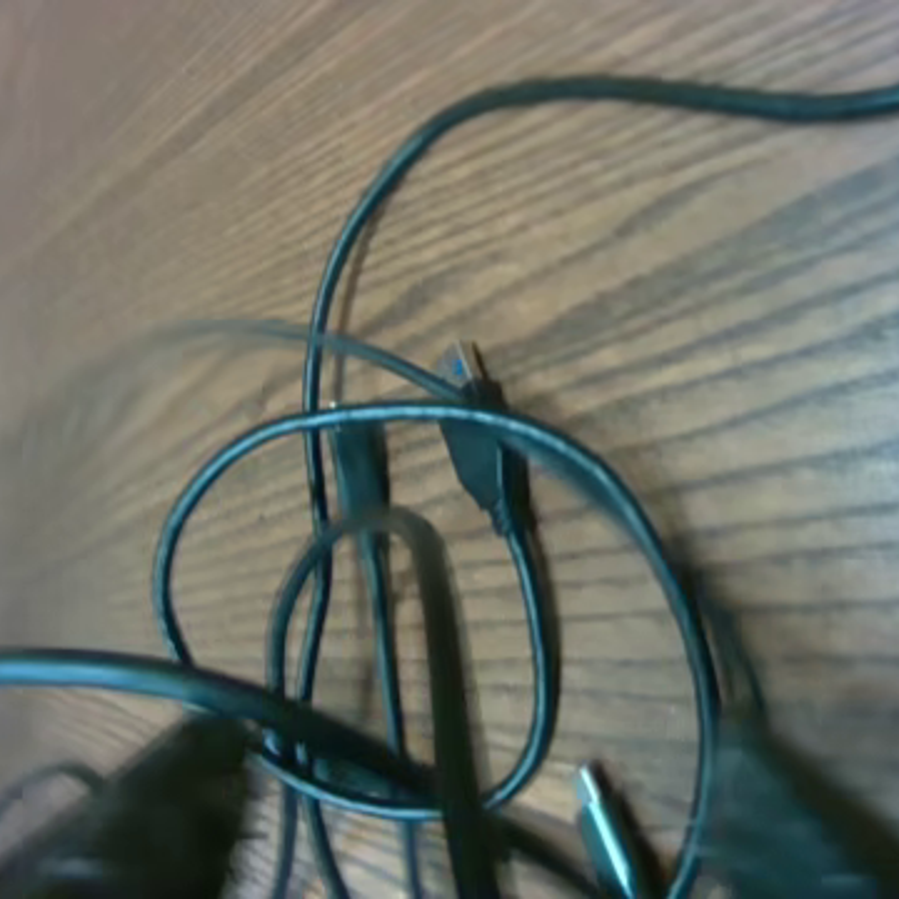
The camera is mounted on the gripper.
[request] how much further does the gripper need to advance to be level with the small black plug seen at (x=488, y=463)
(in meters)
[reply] 0.096 m ahead.
